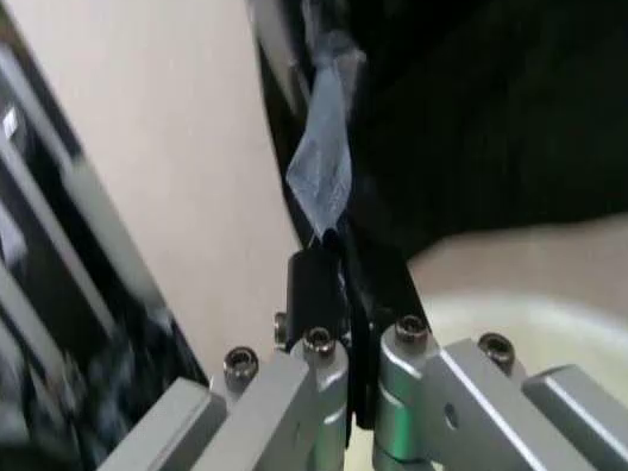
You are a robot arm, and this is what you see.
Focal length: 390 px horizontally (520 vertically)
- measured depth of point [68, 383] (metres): 0.969
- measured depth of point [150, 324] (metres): 1.109
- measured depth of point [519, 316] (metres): 0.437
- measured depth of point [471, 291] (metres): 0.451
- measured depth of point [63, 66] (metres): 0.590
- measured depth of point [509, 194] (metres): 0.375
